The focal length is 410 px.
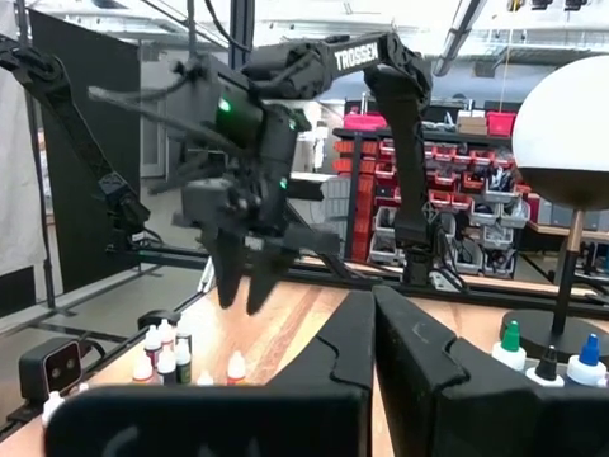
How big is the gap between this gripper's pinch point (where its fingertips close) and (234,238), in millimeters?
312

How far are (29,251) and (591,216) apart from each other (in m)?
3.078

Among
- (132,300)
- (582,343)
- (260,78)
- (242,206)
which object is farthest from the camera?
(132,300)

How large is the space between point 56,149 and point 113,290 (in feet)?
3.203

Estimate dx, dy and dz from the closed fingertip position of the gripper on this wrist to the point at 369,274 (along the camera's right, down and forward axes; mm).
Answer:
(112, 72, 697)

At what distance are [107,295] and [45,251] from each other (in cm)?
47.6

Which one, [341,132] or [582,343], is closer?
[582,343]

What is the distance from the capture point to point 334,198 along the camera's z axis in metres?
2.819

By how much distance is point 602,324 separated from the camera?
0.659 m

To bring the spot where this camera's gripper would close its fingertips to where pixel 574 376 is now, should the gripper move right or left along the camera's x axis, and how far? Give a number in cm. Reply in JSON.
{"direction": "right", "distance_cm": 20.7}

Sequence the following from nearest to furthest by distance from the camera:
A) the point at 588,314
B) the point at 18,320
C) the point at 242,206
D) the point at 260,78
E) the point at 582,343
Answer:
the point at 242,206 → the point at 260,78 → the point at 582,343 → the point at 588,314 → the point at 18,320

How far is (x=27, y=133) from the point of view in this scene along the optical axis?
2.310 metres

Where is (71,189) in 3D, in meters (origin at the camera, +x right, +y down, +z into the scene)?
(-1.430, -0.239, 2.619)

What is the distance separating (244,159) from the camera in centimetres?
39.0

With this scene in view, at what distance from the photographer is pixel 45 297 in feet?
8.332

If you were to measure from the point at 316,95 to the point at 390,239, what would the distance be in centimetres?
196.0

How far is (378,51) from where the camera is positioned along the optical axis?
525 millimetres

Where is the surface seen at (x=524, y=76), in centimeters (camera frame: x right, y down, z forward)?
(238.5, -164.5, 428.7)

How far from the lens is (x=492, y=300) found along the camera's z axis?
0.718 metres

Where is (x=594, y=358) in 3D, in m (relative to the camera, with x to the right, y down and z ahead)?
(0.241, 0.108, 0.323)

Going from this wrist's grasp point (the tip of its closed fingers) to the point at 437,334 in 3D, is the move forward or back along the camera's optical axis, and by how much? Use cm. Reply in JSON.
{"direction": "back", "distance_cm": 3.4}

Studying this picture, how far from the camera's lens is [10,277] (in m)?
2.325

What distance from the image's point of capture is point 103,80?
9.063 feet

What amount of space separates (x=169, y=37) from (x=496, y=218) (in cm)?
433.5

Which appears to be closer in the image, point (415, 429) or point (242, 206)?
point (415, 429)

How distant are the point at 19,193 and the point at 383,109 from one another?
2364 mm

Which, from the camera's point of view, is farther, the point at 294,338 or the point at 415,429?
the point at 294,338
